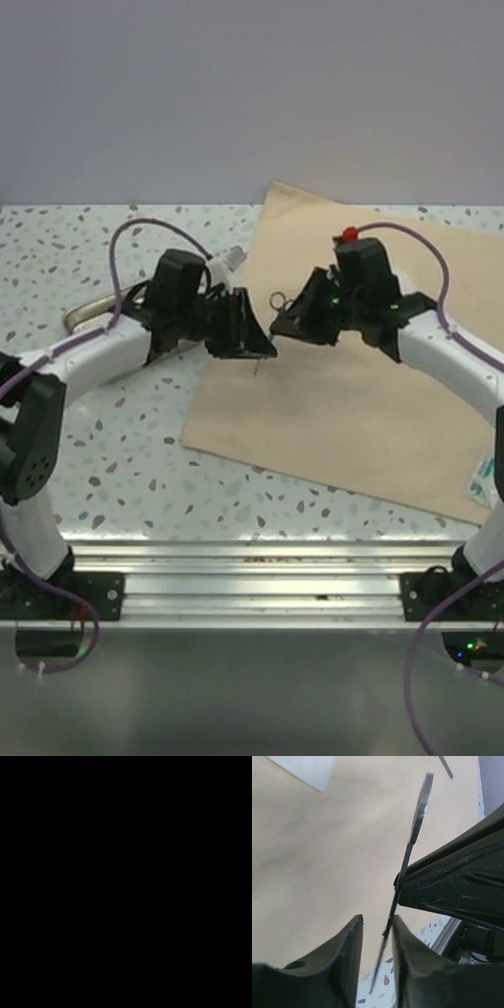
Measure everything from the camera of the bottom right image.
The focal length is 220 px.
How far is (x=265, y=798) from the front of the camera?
197 millimetres

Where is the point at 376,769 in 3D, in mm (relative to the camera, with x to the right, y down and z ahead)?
(-2, -147, 286)

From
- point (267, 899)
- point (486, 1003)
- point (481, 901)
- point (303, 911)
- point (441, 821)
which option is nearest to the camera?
point (486, 1003)

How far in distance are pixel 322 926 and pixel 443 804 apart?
0.321 m

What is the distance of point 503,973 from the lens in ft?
0.107

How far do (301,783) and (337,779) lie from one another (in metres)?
0.045

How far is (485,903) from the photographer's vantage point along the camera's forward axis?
0.112 m

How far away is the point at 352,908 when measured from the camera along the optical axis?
0.282m

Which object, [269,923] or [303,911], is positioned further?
[303,911]

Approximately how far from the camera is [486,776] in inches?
21.81

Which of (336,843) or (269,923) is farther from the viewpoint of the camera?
(336,843)

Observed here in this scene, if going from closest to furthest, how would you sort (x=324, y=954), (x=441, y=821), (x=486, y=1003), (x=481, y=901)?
(x=486, y=1003) → (x=324, y=954) → (x=481, y=901) → (x=441, y=821)

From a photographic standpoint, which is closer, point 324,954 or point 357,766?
point 324,954

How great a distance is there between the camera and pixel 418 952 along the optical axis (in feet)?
0.277

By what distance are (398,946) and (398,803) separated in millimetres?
273

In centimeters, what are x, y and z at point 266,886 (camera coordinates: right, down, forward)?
(-10.2, 0.4, 20.5)

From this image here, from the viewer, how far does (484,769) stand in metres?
0.548

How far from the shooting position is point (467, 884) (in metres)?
0.108

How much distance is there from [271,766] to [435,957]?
8.30 inches

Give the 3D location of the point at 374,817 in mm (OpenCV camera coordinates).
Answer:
(-4, -86, 293)

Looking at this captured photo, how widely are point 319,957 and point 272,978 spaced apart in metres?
0.051

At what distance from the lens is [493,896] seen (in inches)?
4.32

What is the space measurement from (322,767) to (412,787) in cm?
16.2
